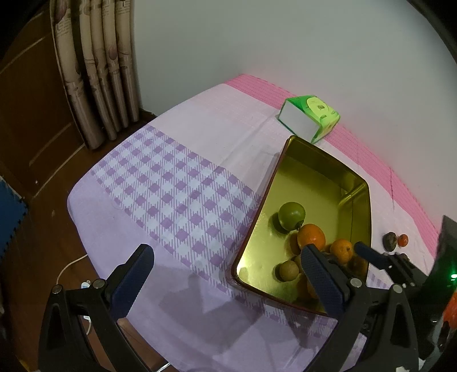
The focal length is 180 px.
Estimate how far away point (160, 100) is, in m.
0.806
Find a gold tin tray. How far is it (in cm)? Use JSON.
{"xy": [334, 195], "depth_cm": 27.5}
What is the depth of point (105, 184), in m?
0.215
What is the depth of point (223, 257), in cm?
19.8
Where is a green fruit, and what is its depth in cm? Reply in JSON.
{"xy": [291, 215], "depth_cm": 20.6}
